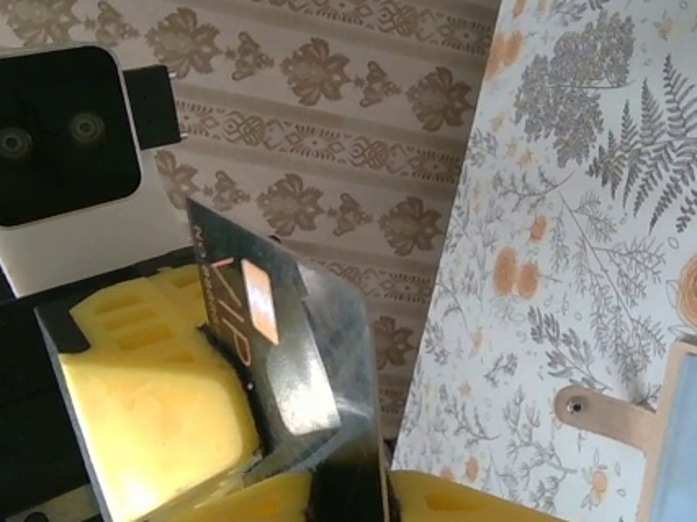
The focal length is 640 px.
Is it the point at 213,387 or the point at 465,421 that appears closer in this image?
the point at 213,387

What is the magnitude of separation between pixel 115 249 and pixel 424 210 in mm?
560

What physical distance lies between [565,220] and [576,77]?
10.4cm

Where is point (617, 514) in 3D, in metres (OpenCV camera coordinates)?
(0.147, 0.138, 0.347)

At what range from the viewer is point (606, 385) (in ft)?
1.221

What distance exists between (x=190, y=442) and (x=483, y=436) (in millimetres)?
441

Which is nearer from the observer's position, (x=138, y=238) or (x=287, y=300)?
(x=287, y=300)

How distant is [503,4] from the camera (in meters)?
0.600

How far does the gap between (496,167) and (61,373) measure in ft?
1.608

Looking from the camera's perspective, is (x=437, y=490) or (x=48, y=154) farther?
(x=48, y=154)

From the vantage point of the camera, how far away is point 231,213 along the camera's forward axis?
679 mm

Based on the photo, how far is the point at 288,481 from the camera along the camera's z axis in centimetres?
8.5

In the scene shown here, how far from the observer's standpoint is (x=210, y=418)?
105mm

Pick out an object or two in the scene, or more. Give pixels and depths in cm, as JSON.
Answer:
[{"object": "credit card", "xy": [283, 339], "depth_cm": 8.5}]

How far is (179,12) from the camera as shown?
622 mm

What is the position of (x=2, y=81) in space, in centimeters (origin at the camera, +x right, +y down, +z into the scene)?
(-8.3, -4.3, 15.1)

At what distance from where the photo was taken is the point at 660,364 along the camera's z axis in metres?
0.332

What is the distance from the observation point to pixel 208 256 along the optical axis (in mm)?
104
